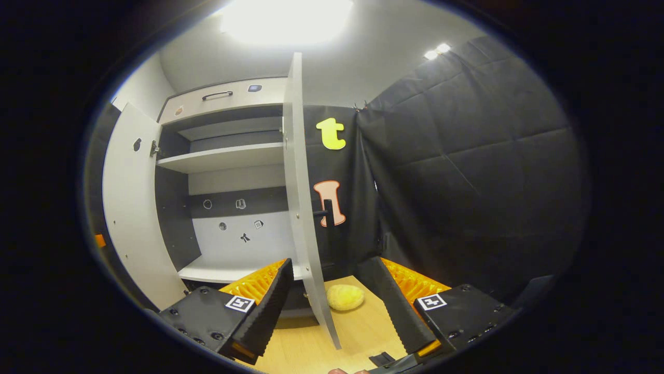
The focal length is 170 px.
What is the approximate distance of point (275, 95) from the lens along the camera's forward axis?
1.372 ft

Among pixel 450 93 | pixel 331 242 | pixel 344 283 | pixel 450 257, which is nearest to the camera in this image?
pixel 450 93

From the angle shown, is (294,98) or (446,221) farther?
(446,221)

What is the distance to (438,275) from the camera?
0.602m

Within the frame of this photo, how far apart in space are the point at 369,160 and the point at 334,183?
286mm

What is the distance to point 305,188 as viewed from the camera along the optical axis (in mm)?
195

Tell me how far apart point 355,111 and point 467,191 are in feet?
3.369

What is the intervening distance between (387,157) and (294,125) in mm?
784

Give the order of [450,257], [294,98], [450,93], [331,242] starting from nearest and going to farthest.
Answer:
[294,98] → [450,93] → [450,257] → [331,242]

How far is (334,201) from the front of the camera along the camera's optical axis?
100.9cm

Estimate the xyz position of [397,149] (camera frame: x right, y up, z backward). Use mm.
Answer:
(333, 246, -800)

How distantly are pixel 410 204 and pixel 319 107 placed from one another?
96.2 cm

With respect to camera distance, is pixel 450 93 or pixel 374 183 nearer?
pixel 450 93

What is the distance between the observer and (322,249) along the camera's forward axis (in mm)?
956

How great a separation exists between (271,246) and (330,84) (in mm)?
1357

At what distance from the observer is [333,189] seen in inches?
39.83

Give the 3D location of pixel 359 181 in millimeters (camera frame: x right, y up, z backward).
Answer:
(168, 73, -1066)

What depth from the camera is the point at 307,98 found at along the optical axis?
105.9 centimetres

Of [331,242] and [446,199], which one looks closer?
[446,199]

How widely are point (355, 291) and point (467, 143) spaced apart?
80.6cm

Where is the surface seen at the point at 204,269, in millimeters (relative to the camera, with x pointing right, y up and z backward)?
(-470, -326, -406)

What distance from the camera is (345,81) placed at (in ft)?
3.757

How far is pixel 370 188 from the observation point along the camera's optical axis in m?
1.029
